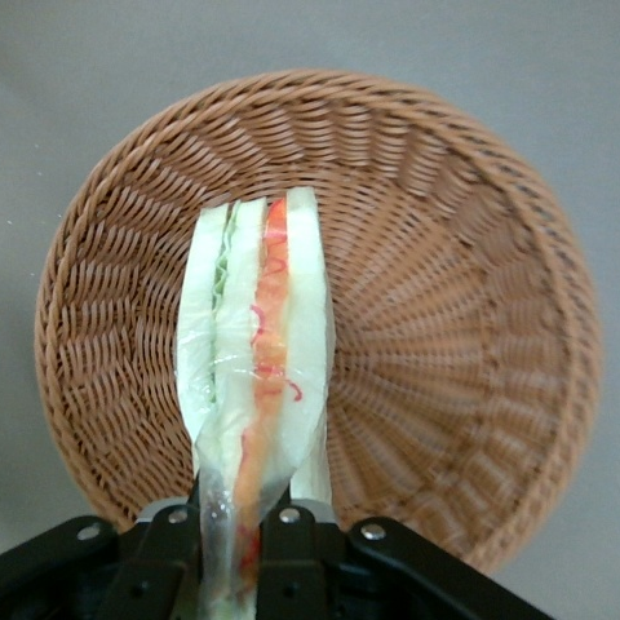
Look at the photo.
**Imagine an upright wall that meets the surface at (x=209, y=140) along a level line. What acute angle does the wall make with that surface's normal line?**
61 deg.

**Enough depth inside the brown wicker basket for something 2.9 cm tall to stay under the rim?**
Yes.

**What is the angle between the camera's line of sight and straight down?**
9 deg.

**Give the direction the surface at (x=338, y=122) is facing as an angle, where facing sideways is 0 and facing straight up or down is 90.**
28 deg.

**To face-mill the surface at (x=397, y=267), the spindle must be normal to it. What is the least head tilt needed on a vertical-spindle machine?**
1 deg.

